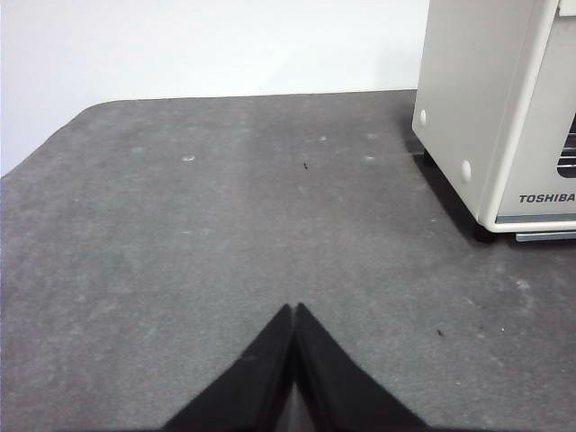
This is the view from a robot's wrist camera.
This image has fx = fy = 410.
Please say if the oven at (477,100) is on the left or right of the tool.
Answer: Right, I think.
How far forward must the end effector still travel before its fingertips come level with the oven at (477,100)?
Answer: Still 21.6cm.
